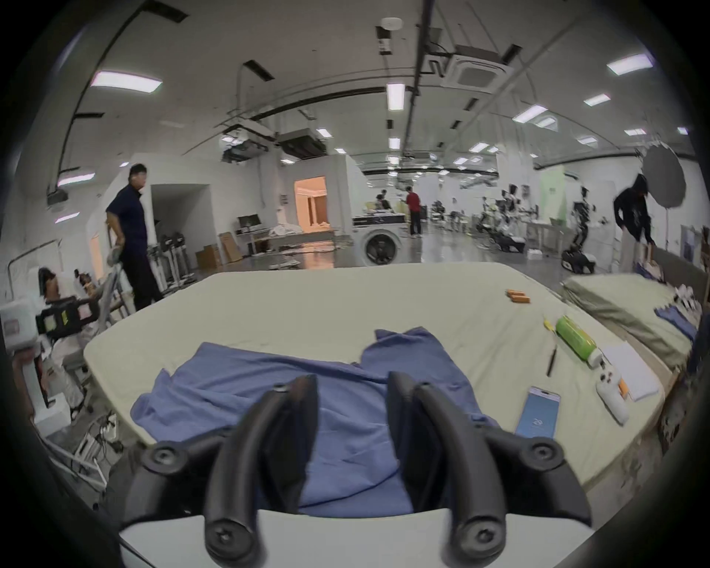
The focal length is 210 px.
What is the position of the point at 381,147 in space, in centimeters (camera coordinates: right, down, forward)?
(107.3, -559.7, 741.6)

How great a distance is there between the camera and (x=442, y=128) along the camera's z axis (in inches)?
257.90

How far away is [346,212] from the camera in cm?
690.5

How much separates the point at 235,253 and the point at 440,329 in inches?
244.33

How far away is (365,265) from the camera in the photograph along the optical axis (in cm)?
235.8

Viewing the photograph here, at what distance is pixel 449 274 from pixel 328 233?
64.05 inches

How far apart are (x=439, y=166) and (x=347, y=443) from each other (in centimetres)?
912.6

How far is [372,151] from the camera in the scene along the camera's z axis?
7.584 meters

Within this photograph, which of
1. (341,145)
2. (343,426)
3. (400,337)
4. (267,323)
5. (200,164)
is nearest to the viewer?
(343,426)

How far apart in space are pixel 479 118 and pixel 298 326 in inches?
337.81

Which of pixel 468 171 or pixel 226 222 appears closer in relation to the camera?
pixel 226 222

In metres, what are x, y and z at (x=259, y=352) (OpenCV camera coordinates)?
(-0.237, 0.169, 0.472)

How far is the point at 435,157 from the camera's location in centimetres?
697.2

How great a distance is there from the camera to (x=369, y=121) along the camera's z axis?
6943 millimetres

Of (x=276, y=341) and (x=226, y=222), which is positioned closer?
(x=276, y=341)

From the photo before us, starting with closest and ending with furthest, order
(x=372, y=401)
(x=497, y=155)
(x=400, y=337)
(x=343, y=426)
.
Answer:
(x=343, y=426) → (x=372, y=401) → (x=400, y=337) → (x=497, y=155)

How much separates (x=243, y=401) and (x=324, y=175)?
24.548ft

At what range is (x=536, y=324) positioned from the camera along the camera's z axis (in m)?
0.447

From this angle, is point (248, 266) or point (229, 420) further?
point (248, 266)

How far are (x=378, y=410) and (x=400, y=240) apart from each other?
207.2cm

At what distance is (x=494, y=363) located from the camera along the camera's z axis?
355 millimetres

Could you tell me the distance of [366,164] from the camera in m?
7.863

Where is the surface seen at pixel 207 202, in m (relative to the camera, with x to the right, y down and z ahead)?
(-4.100, -2.278, 4.629)
